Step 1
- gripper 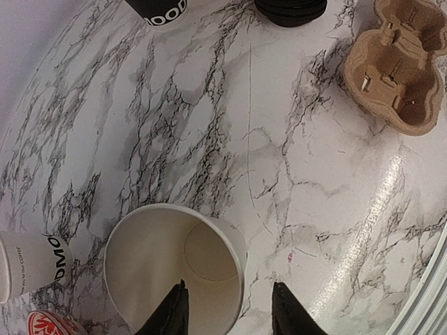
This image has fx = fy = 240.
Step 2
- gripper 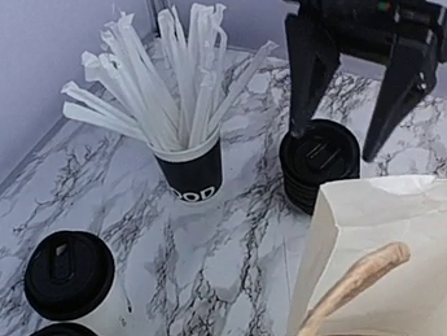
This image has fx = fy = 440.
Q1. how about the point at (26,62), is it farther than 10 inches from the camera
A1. yes

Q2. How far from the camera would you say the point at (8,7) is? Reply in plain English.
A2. 22.0 inches from the camera.

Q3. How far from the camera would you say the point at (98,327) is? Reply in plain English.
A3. Approximately 14.7 inches.

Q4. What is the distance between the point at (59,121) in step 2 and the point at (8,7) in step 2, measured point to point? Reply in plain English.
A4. ~8.4 inches

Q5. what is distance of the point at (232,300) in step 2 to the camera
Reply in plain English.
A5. 17.7 inches or so.

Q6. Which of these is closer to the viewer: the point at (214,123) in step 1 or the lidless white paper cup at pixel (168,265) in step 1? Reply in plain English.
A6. Pretty sure it's the lidless white paper cup at pixel (168,265) in step 1.

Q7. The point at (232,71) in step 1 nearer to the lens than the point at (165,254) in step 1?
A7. no

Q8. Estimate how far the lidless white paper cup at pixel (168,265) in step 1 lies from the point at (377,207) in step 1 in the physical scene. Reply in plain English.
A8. It's about 7.8 inches.

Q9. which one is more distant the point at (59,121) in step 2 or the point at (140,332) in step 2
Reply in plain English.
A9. The point at (59,121) in step 2 is farther.

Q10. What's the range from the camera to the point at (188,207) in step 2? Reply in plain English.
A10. Maybe 21.2 inches.

